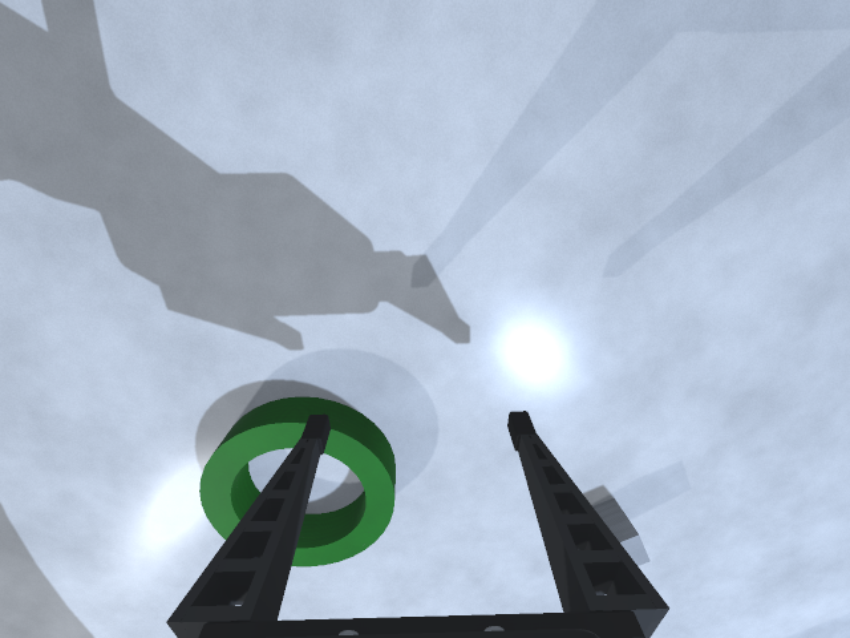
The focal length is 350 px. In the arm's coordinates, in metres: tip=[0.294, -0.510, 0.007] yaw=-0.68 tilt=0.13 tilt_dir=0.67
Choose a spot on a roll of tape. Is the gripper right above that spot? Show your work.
Roll of tape: pixel (283, 432)
Spot straight below the gripper: (416, 372)
Error right in the picture ≈ -0.071 m
Error up in the picture ≈ -0.020 m
Picture right, in the arm's axes = (cos(yaw), sin(yaw)) = (cos(-0.68), sin(-0.68)) = (0.778, -0.629)
Picture up, in the arm's axes = (-sin(yaw), cos(yaw)) = (0.629, 0.778)
Move = error right · picture right + error up · picture up = -0.071 · (0.778, -0.629) + (-0.020) · (0.629, 0.778) = (-0.068, 0.029) m
New position = tip + move = (0.294, -0.510) + (-0.068, 0.029) = (0.226, -0.481) m
Length of the move = √((-0.068)² + 0.029²) = 0.074 m
Lined up (within 0.02 m)? 0.074 ≥ 0.02, so no
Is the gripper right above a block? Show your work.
Block: pixel (623, 529)
Spot straight below the gripper: (416, 372)
Error right in the picture ≈ 0.132 m
Error up in the picture ≈ -0.107 m
Picture right, in the arm's axes = (cos(yaw), sin(yaw)) = (cos(-0.68), sin(-0.68)) = (0.778, -0.629)
Picture up, in the arm's axes = (-sin(yaw), cos(yaw)) = (0.629, 0.778)
Move = error right · picture right + error up · picture up = 0.132 · (0.778, -0.629) + (-0.107) · (0.629, 0.778) = (0.035, -0.166) m
New position = tip + move = (0.294, -0.510) + (0.035, -0.166) = (0.329, -0.676) m
Length of the move = √(0.035² + (-0.166)²) = 0.170 m
Lined up (within 0.02 m)? 0.170 ≥ 0.02, so no
